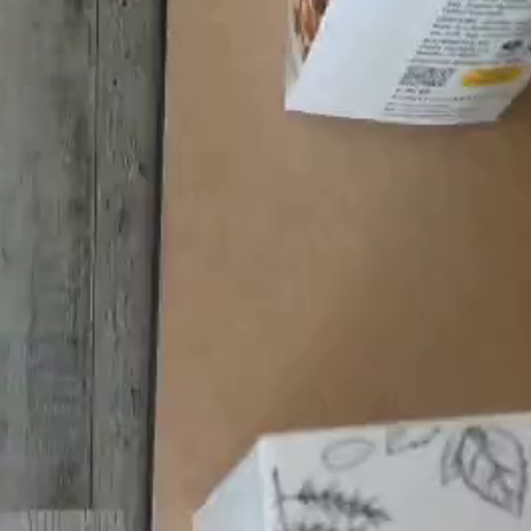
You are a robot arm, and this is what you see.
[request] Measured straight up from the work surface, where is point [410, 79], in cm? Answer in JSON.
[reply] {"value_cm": 3.3}
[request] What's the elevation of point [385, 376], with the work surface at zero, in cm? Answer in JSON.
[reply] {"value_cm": 0.0}
